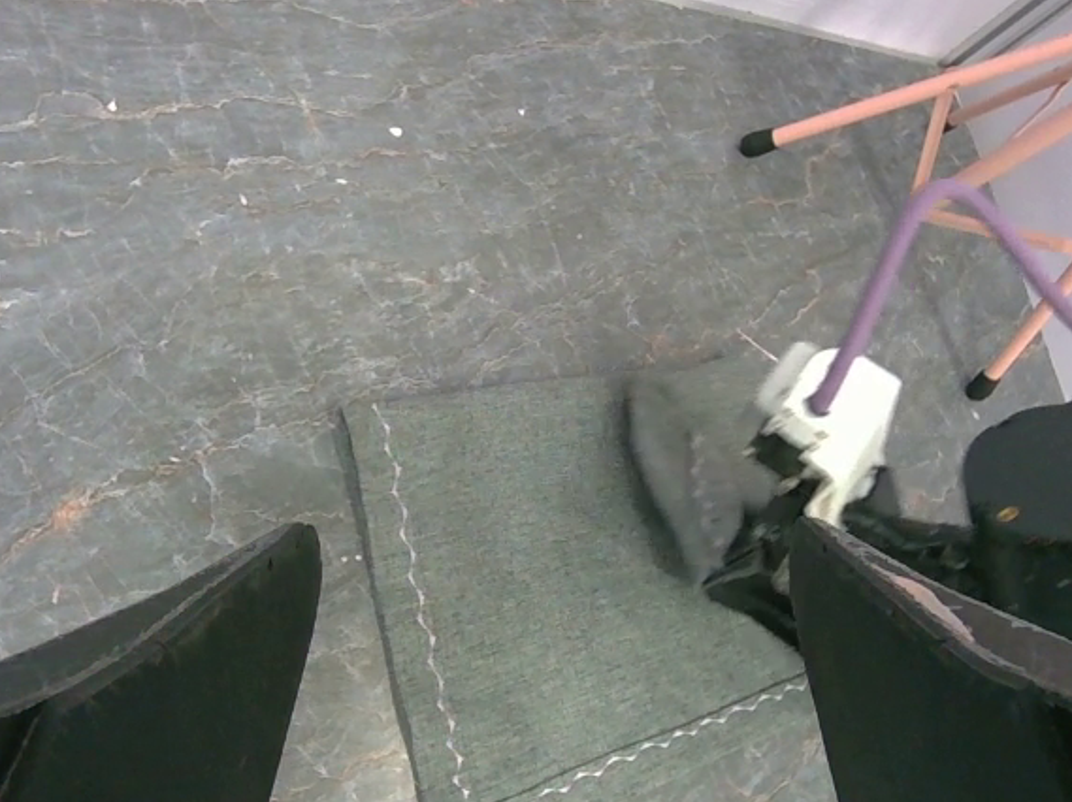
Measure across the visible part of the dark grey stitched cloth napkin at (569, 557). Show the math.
Real size ≈ 24.7 cm
Edge pixels: (530, 385), (625, 801)
Size in pixels = √((625 − 530)² + (801 − 385)²) = 427 px
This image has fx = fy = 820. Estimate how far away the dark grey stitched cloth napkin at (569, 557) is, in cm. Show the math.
Distance from the camera = focal length × real size / size in pixels = 820 × 24.7 / 427 = 47.4 cm
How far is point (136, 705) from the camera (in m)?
0.08
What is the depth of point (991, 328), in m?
0.76
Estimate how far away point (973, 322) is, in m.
0.75
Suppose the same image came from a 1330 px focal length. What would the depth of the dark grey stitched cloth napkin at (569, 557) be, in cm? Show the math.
Distance from the camera = focal length × real size / size in pixels = 1330 × 24.7 / 427 = 76.9 cm
